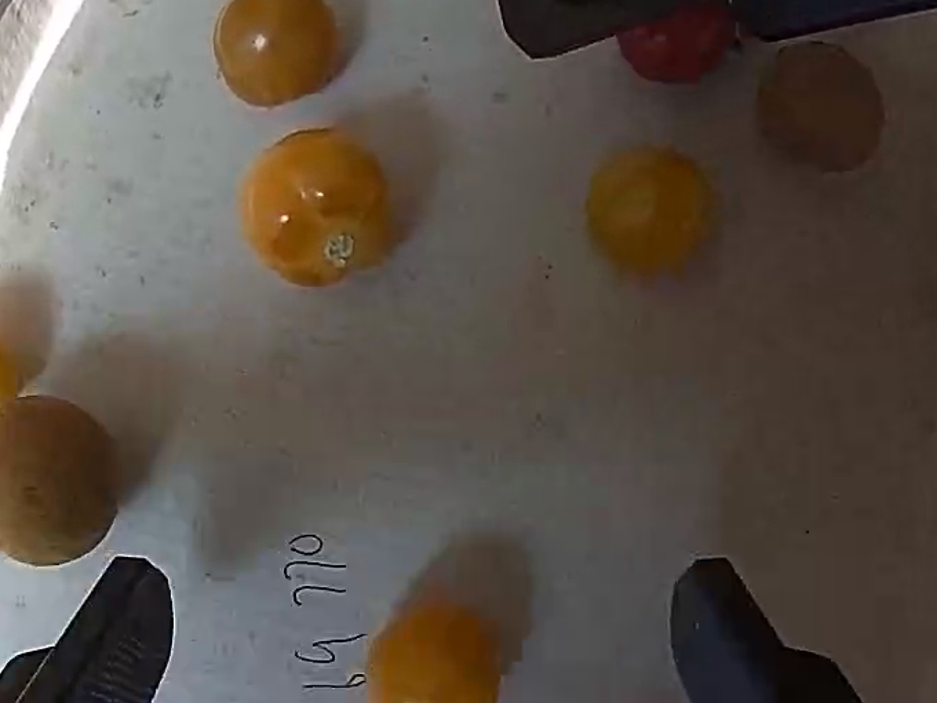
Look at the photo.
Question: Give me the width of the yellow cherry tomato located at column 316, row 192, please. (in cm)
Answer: 2.4

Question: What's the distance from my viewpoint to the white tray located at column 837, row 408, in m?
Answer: 0.145

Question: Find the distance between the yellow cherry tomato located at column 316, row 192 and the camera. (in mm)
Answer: 127

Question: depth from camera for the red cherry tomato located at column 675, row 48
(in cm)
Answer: 14.5

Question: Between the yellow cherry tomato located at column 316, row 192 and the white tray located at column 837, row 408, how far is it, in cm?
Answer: 10.1

